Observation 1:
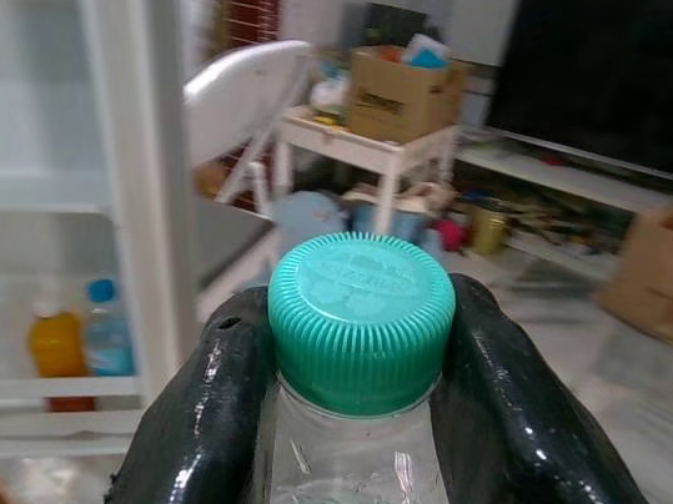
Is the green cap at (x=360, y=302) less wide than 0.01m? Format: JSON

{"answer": false}

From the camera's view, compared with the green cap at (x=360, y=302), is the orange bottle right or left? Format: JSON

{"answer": "left"}

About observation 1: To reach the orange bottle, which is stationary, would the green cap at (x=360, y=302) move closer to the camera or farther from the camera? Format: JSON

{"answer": "farther"}

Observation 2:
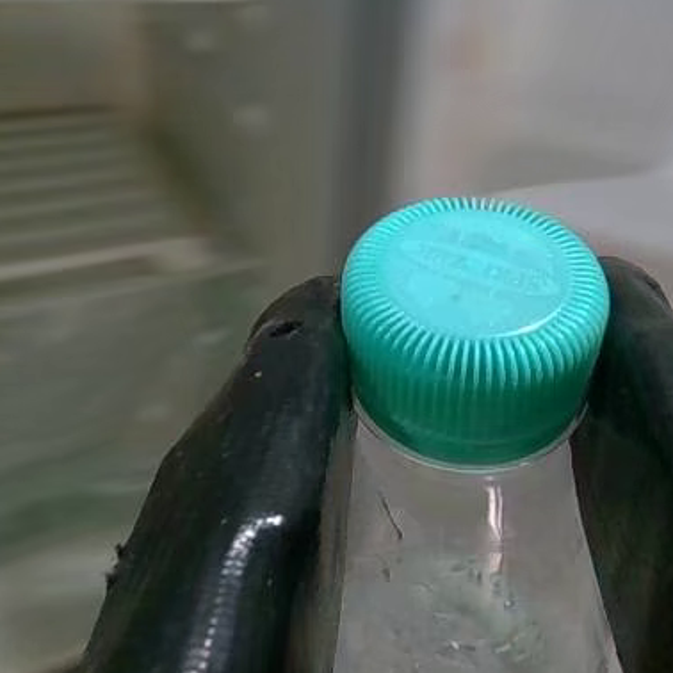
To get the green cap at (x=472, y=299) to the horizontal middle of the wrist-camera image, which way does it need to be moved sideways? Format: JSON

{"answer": "left"}

